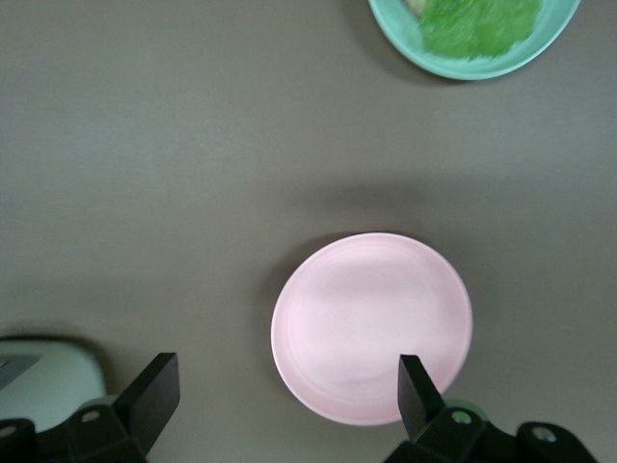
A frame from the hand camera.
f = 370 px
Q1. Estimate the camera's range to the pink plate at (x=373, y=327).
A1. approx. 387mm

Q2. what is distance between the surface at (x=20, y=338) and the surface at (x=69, y=134)
A2. approx. 209mm

Q3. Along the viewing direction, how far away is the surface at (x=129, y=388)?
A3. approx. 121mm

